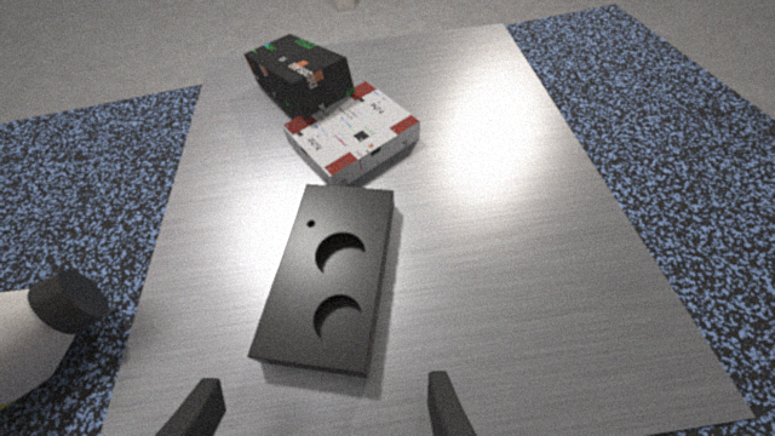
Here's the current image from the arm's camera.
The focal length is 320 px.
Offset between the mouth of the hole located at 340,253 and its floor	1 centimeter
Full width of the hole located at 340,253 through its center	3 centimeters
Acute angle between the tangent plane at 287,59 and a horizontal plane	11°
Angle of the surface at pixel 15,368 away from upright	11°
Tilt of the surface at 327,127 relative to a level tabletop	0°
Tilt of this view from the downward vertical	33°
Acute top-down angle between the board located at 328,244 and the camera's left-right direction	82°
